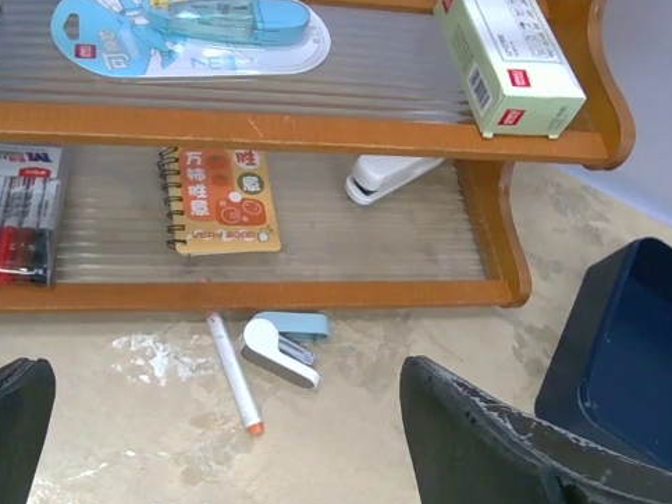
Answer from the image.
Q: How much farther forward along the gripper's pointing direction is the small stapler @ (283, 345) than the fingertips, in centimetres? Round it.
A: 17
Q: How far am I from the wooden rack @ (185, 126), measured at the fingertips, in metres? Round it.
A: 0.21
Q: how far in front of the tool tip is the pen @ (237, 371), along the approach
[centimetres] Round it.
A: 16
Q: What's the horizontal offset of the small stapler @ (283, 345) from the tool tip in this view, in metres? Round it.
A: 0.03 right
